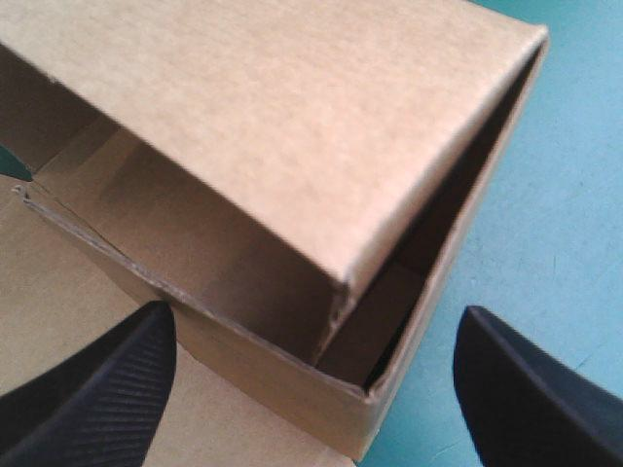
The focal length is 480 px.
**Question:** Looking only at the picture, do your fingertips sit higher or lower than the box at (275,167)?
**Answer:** lower

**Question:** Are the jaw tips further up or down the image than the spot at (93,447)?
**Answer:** up

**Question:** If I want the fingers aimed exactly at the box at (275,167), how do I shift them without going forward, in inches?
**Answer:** 0.3 in left, 2.0 in up

